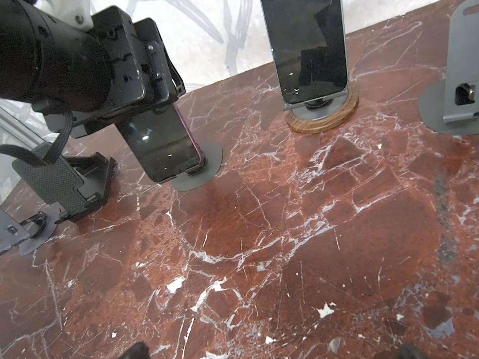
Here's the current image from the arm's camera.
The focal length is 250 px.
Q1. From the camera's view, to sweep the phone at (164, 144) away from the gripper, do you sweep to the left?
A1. yes

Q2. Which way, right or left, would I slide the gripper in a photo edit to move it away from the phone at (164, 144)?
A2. right

